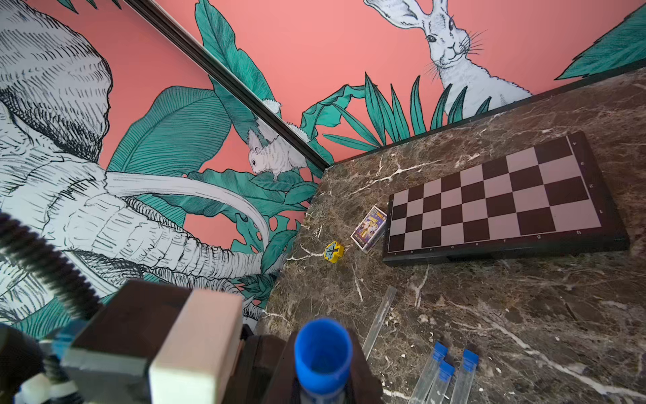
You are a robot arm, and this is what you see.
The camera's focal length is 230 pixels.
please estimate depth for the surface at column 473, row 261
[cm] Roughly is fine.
33 cm
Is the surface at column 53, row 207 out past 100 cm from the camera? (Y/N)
N
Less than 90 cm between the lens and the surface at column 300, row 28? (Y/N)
Y
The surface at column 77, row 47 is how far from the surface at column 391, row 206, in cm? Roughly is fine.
79 cm
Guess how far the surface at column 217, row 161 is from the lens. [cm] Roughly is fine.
69 cm
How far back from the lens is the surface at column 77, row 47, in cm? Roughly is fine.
52 cm
